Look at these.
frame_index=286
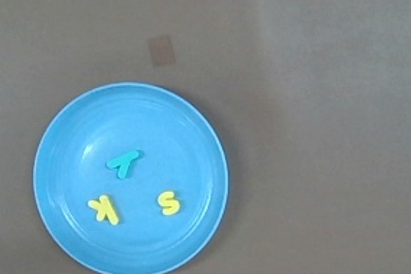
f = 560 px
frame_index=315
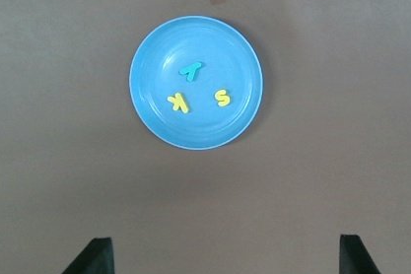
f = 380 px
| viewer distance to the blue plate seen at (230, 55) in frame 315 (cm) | 57.3 |
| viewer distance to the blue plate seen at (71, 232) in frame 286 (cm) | 58.5 |
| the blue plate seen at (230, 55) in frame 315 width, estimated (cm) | 19.9 |
